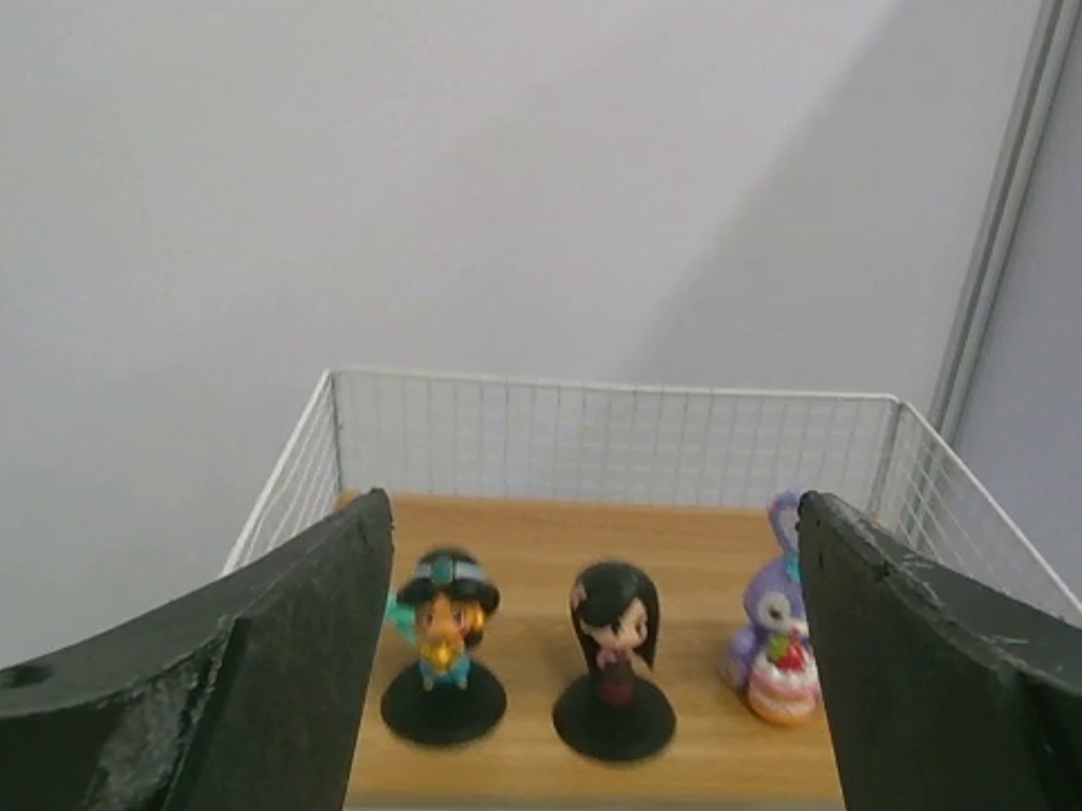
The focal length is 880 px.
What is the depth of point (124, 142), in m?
0.53
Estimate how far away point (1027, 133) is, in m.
0.86
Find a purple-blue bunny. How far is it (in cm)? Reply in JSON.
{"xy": [776, 606], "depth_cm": 33.9}
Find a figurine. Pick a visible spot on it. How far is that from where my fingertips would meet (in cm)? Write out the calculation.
Where the fingertips would meet: pixel (590, 514), depth: about 14.9 cm
Figurine: pixel (446, 700), depth: about 33.3 cm
Ahead = object depth - fingertip depth = 33.3 - 14.9 = 18.4 cm
Right of the fingertips: about -5.7 cm
Down from the fingertips: about 9.3 cm
Total distance = sqrt(ahead^2 + right^2 + down^2) = sqrt(18.4^2 + (-5.7)^2 + 9.3^2) = 21.4 cm
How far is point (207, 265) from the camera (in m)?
0.58
